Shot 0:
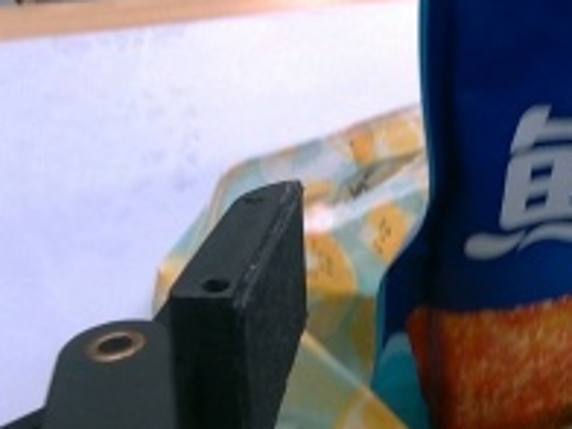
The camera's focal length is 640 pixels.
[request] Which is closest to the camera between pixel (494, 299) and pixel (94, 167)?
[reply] pixel (494, 299)
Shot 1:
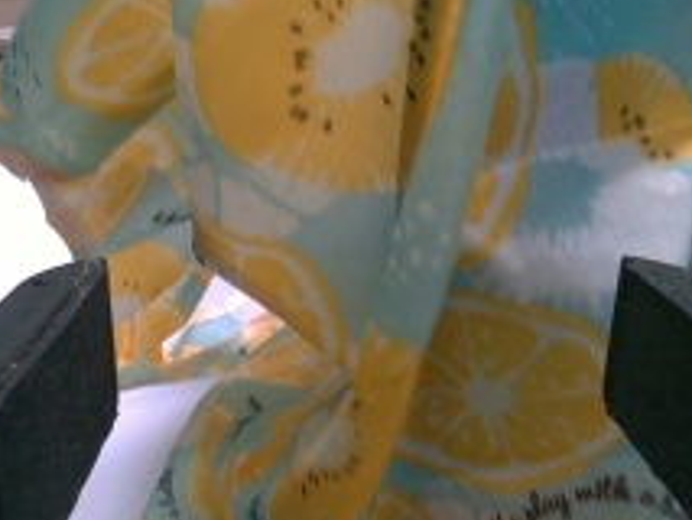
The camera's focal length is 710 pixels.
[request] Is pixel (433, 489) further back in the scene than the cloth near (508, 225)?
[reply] yes
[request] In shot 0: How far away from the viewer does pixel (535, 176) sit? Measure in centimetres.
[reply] 14 centimetres
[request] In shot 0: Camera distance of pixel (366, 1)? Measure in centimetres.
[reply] 57 centimetres
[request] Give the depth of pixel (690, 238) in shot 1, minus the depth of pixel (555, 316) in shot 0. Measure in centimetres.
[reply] -4 centimetres
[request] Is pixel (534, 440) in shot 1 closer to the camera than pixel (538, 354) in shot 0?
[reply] yes
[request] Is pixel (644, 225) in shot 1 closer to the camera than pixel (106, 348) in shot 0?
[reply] no
